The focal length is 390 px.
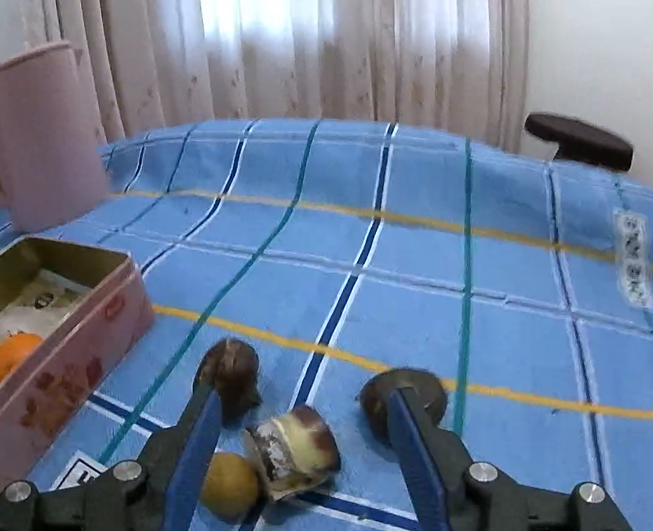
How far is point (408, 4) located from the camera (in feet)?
4.263

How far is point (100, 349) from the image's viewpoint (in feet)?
0.618

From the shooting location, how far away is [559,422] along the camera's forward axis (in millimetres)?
158

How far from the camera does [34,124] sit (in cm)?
31.8

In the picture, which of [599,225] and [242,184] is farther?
[242,184]

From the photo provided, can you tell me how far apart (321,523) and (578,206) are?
0.304 m

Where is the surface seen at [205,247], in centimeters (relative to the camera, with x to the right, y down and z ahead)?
(-9.8, -1.5, 30.6)

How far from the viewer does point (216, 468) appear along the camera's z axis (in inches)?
4.92

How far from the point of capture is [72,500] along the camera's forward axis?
5.9cm

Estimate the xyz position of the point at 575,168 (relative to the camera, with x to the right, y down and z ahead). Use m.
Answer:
(0.232, -0.093, 0.300)

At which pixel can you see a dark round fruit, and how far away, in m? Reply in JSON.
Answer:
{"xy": [229, 369], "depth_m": 0.160}

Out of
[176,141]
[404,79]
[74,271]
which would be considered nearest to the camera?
[74,271]

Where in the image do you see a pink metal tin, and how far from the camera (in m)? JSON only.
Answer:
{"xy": [64, 359], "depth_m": 0.162}

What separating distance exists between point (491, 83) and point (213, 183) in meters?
1.957

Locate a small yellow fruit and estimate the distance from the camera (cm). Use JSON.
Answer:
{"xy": [229, 483], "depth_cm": 12.2}

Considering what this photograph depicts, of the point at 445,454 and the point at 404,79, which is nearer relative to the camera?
the point at 445,454

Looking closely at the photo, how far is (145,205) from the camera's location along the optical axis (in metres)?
0.387

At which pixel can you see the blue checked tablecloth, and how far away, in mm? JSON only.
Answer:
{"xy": [424, 251], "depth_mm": 289}

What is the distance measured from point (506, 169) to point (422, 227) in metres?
0.093

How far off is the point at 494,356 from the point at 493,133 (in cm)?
214.4

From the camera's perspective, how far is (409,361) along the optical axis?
0.200 m

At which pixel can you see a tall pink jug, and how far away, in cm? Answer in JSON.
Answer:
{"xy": [26, 149], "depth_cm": 32.4}
